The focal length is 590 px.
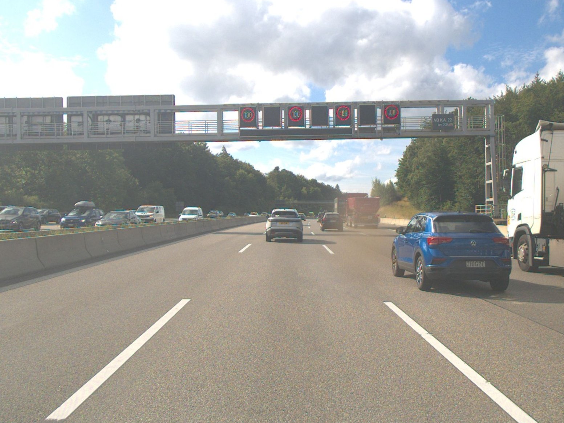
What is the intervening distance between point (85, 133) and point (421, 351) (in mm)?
45522

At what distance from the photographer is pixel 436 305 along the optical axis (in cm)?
979

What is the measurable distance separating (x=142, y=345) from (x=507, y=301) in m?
6.57

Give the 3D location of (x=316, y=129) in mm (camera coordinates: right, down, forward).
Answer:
(2724, -6254, 46701)

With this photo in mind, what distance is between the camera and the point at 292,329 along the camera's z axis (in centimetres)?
772

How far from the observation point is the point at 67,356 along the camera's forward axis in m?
6.23

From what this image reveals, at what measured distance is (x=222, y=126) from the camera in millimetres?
48359

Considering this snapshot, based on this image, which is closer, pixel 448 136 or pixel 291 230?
pixel 291 230

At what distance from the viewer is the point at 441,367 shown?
231 inches

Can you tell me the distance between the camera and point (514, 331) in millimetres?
7601

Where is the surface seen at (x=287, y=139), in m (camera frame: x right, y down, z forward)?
(0.42, -5.68, 48.54)

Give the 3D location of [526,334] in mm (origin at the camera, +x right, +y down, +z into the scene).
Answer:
(3158, 1514, 7516)

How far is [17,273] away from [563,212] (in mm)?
12850

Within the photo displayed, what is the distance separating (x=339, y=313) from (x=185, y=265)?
27.5 ft

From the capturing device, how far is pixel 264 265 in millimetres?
16900

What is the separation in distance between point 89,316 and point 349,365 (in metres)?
4.42

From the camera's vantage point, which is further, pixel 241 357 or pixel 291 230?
pixel 291 230

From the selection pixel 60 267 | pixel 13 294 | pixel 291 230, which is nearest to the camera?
pixel 13 294

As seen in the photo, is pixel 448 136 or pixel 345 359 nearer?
pixel 345 359

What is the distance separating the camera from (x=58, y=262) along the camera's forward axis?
1557cm

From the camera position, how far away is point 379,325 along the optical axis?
8003mm

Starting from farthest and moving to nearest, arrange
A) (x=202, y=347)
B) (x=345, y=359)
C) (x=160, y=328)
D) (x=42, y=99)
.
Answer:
(x=42, y=99), (x=160, y=328), (x=202, y=347), (x=345, y=359)

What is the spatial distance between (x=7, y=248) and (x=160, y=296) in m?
4.61
